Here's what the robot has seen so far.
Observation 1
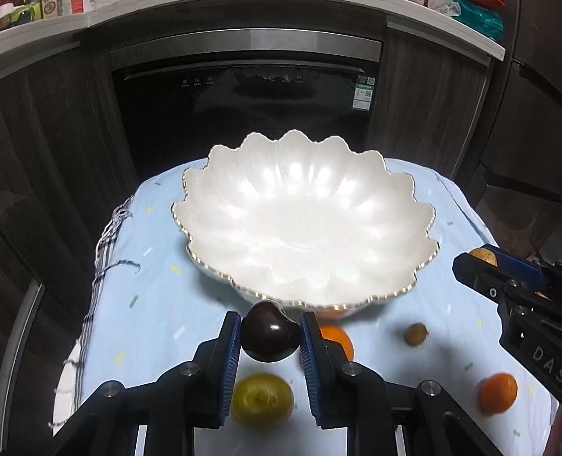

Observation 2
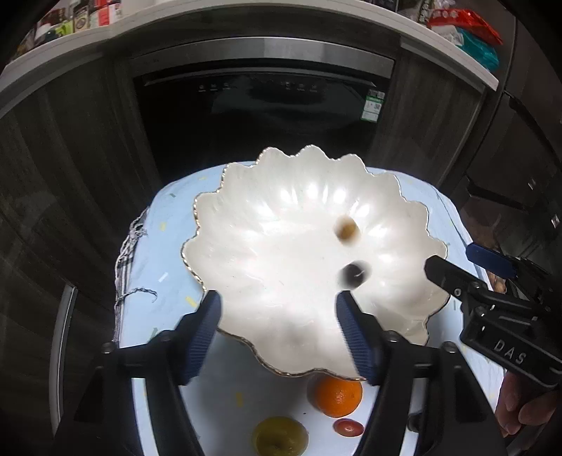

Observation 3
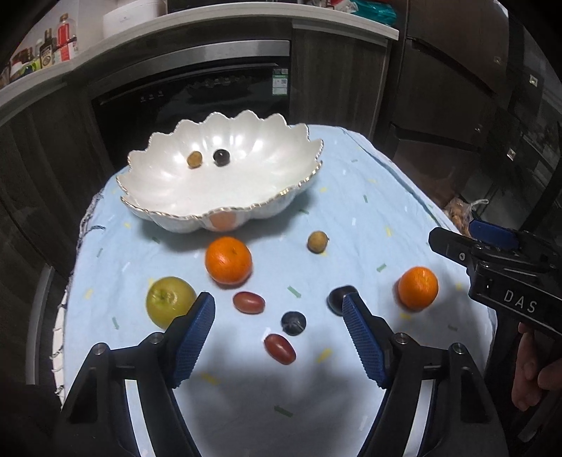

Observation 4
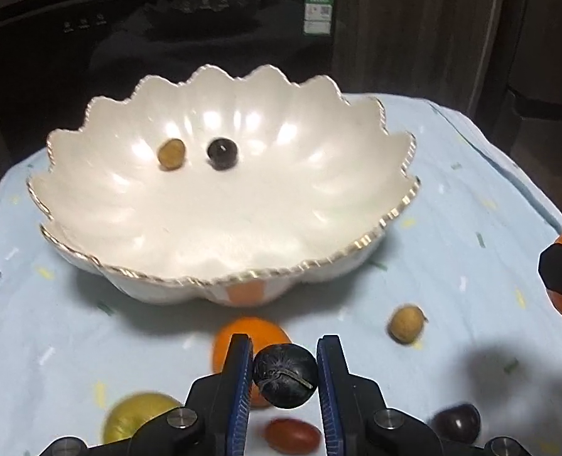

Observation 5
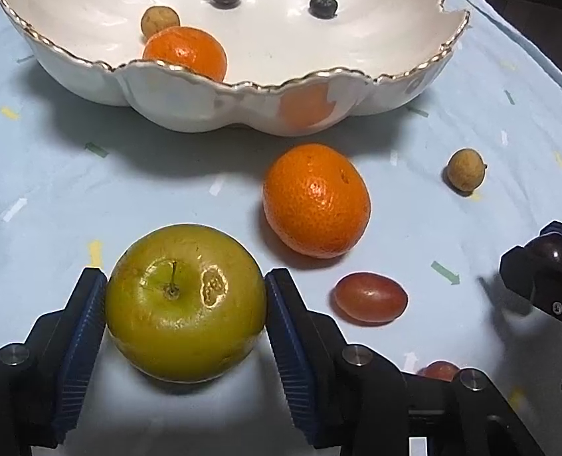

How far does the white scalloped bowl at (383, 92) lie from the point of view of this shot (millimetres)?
165 millimetres
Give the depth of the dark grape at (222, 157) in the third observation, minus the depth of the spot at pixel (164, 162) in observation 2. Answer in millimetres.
-198 millimetres
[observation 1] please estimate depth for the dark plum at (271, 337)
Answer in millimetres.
105 millimetres
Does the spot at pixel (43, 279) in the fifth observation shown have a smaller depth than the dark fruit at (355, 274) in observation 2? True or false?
true
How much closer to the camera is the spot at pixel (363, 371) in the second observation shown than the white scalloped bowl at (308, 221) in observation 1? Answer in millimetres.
255 millimetres
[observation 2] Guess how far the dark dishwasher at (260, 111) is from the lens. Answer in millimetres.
422 millimetres
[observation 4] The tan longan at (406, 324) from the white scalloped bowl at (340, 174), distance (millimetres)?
154 millimetres
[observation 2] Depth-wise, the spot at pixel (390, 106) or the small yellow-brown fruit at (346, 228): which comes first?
the small yellow-brown fruit at (346, 228)
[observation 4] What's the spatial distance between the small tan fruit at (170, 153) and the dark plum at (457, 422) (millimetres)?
298 millimetres
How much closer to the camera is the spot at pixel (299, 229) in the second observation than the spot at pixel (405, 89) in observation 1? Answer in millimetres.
233 millimetres
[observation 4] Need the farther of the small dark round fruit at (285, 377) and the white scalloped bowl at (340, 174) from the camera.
the white scalloped bowl
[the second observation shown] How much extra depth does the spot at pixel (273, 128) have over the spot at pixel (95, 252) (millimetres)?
130 millimetres
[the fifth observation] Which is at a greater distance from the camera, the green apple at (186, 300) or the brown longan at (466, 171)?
the brown longan
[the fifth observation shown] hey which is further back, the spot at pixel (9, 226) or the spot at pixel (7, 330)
the spot at pixel (9, 226)
